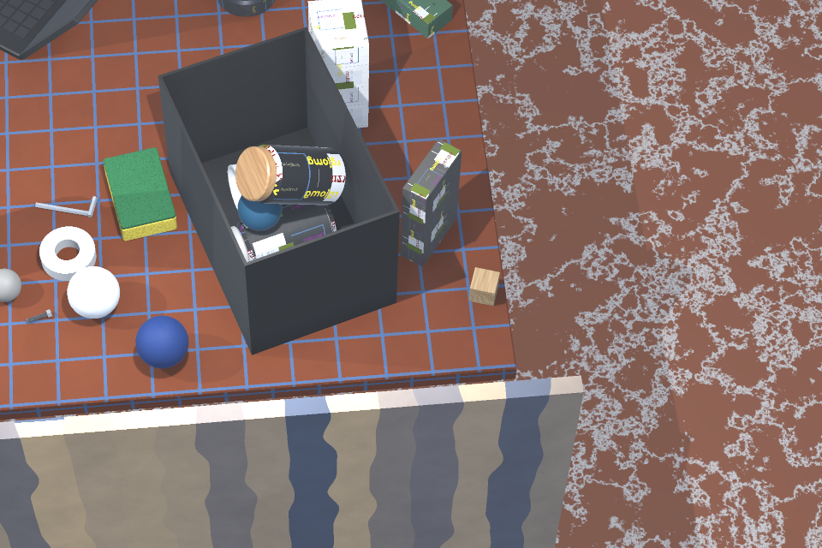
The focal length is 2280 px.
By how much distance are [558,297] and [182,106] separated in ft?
3.270

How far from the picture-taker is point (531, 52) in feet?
13.018

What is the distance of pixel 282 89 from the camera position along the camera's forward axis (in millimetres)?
2973

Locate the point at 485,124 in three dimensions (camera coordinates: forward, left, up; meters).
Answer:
(3.888, -0.128, 0.255)

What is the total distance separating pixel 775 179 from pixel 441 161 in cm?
114.4

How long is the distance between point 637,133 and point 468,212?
3.091 ft

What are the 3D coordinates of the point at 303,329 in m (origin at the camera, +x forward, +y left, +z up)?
(2.893, 0.136, -0.070)

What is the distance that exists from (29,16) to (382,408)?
3.407 feet

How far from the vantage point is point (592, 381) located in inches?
143.23

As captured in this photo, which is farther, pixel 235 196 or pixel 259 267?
pixel 235 196

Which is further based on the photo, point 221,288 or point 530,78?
point 530,78

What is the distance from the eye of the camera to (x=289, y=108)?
9.895 ft

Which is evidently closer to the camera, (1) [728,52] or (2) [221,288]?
(2) [221,288]

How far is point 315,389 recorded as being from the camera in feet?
9.465

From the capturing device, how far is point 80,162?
3.037m

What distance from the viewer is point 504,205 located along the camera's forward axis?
380.5 cm

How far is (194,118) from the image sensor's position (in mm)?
2946
